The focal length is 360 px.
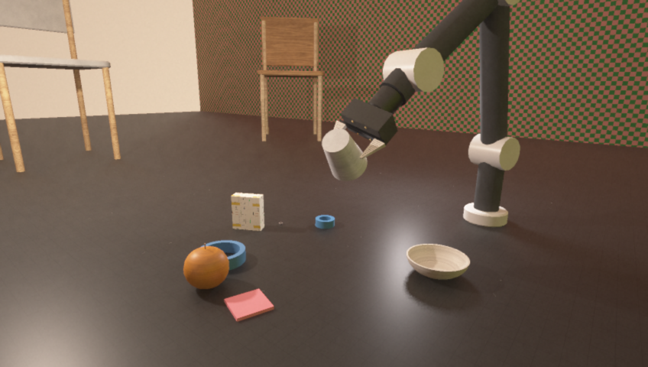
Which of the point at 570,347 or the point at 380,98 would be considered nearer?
the point at 570,347

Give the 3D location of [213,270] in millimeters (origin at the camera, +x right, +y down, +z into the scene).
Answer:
(-188, 148, 612)

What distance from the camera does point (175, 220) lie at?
3.174 feet

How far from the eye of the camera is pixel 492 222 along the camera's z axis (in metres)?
0.941

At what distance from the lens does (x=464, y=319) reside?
1.848ft

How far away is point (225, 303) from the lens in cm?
59.6

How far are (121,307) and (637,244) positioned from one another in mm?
1108

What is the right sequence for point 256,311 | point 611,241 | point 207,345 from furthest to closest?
point 611,241
point 256,311
point 207,345

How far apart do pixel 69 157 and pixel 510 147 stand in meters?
1.949

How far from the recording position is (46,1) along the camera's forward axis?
5.793ft

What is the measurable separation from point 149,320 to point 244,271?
0.192 meters

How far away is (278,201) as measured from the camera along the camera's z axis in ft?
3.748

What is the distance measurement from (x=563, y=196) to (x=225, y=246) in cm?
114.3

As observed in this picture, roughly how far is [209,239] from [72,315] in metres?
0.321

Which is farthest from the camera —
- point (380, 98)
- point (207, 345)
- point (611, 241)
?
point (611, 241)

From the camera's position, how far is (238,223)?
0.908 metres

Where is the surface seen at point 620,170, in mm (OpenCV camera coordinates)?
(1366, -58, 1654)

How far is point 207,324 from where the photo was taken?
545 millimetres

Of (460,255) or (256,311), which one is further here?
(460,255)

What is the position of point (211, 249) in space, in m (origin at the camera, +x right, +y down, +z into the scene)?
(-0.199, 0.117, 0.635)

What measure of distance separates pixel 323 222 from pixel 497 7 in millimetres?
639

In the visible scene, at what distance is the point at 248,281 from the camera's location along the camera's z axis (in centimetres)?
66.6
